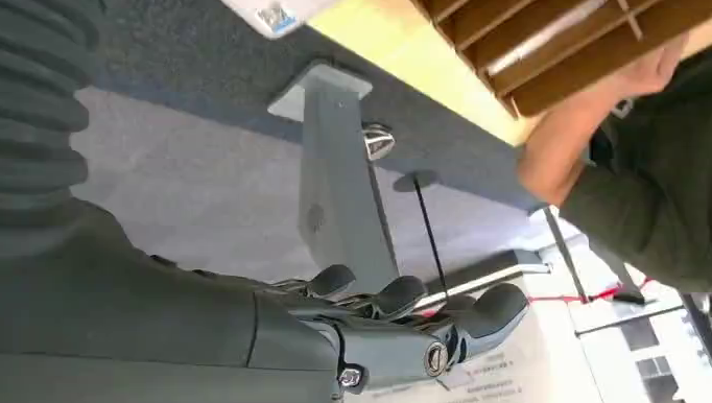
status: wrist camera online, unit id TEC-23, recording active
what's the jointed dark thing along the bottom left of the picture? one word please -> hand
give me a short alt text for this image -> tilted wrist view of a robot hand in a room with a person nearby.
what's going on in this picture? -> a dark robotic hand reaches across a tilted view of a room with a grey floor, while a person's arm rests by a brown divided tray at the upper right.
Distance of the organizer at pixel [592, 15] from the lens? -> From the lens, the organizer at pixel [592, 15] is about 0.28 meters away.
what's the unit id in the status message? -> TEC-23
